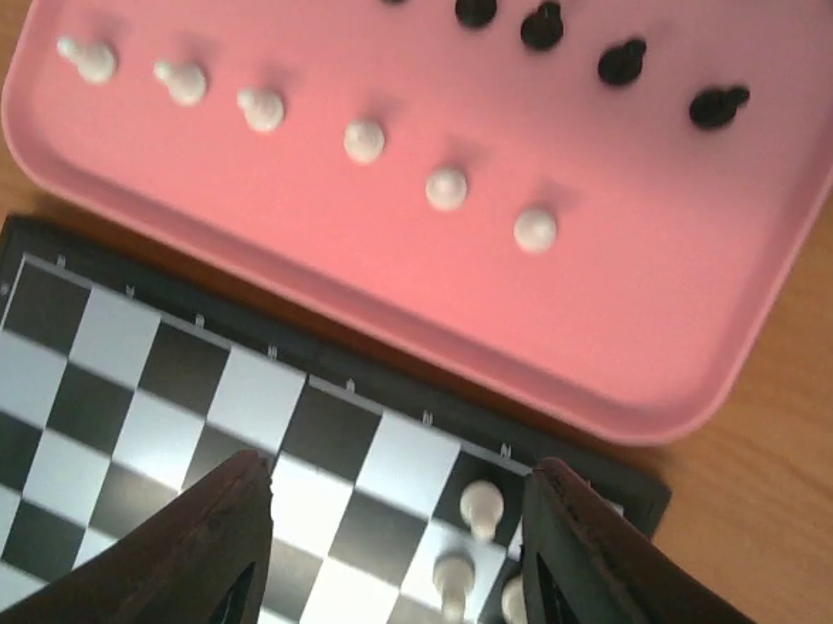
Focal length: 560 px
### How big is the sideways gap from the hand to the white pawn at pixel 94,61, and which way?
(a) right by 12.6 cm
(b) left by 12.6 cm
b

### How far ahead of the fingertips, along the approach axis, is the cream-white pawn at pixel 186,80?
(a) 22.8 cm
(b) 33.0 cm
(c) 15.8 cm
c

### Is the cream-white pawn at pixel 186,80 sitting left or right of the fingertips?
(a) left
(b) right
a

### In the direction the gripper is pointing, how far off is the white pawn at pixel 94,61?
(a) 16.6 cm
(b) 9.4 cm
a

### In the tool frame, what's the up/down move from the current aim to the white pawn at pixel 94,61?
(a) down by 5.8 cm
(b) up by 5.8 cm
b

